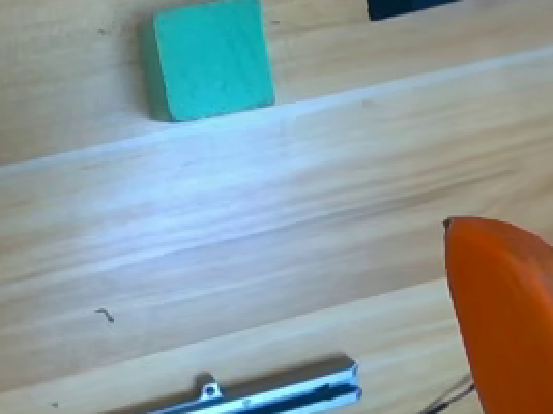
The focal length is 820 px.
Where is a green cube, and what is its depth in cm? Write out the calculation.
Position in the image: (201, 52)
Endpoints: (196, 7), (214, 113)
Size in pixels = √((214 - 196)² + (113 - 7)²) = 108 px
True size ≈ 3.9 cm
Distance from the camera = focal length · true size / size in pixels = 820 · 3.9 / 108 = 29.6 cm
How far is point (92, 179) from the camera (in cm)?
33.4
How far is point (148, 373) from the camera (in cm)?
34.8
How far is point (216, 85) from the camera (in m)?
0.30
